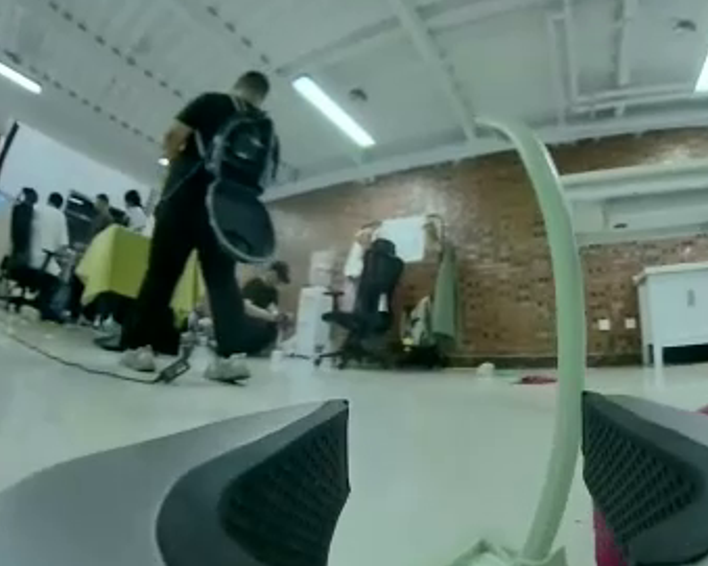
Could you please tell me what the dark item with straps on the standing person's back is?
It is a backpack.
The brick wall at 518,260 further away than the spot at pixel 389,147? Answer yes or no.
no
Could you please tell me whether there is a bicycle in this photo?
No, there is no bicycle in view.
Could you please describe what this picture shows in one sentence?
A gripper's two dark jaws are near the floor of a bright room, with a curved pale green object between them, several people on the left and a brick wall in the background.
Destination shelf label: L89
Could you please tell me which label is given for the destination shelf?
L89
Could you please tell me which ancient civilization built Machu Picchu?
The Inca
